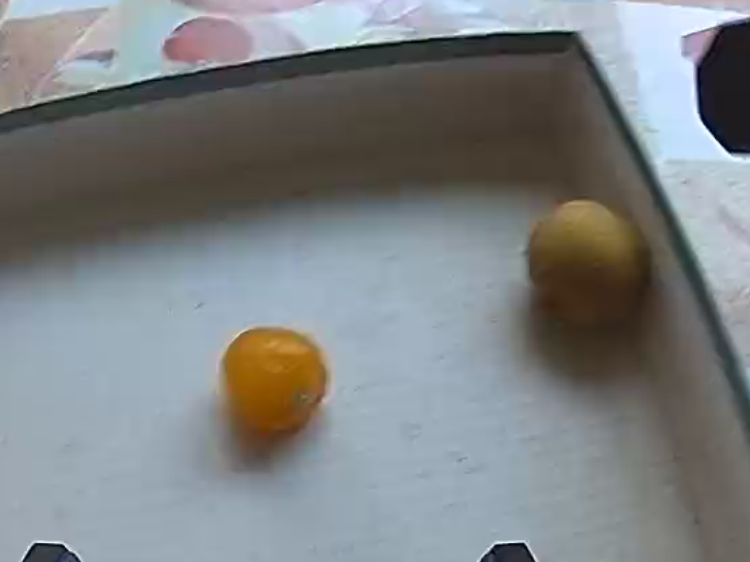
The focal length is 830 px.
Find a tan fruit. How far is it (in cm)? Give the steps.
Position in the image: (589, 264)
Endpoints: (585, 200), (594, 330)
Size in the image = √((594 − 585)² + (330 − 200)²) = 130 px
Actual size ≈ 2.8 cm
Distance = focal length × actual size / size in the image = 830 × 2.8 / 130 = 17.9 cm
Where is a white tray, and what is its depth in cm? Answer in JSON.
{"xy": [623, 153], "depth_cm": 17.3}
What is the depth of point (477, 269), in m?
0.194
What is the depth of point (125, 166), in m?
0.203
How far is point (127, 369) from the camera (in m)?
0.188
